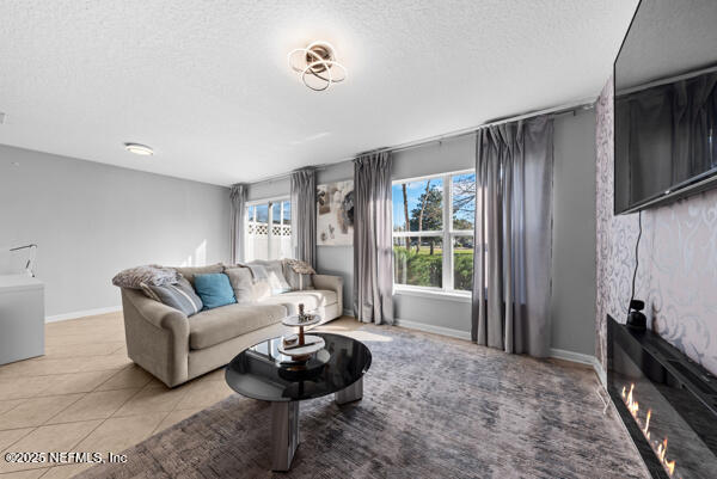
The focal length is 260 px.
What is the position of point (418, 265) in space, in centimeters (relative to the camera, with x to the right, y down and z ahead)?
(82, 36, 349)

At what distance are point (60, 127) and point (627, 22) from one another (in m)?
5.03

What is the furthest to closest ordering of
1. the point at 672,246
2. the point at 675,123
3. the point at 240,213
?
the point at 240,213, the point at 672,246, the point at 675,123

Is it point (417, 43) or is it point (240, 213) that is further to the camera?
point (240, 213)

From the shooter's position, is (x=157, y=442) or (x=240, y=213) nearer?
(x=157, y=442)

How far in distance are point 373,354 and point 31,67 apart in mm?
3547

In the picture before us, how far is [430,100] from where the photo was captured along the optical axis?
2.37 meters

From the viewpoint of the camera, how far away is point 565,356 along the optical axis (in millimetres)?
2467

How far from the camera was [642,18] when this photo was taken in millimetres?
1189

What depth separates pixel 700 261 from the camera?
0.98 m

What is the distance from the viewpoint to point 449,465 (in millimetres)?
1301

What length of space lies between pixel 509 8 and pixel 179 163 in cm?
452

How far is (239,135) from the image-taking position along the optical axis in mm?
3076

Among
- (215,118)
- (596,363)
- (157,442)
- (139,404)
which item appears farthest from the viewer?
(215,118)

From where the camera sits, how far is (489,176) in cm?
277

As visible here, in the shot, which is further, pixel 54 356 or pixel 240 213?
pixel 240 213

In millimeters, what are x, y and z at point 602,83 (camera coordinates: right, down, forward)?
(1981, -1269, 2088)

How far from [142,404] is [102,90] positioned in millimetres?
2501

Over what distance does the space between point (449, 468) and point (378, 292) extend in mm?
2350

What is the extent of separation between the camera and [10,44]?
5.37 ft

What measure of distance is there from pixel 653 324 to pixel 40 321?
16.1 feet

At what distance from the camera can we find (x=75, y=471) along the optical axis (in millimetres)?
1283

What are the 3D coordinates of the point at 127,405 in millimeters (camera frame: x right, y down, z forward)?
(-1617, 1162, 1802)
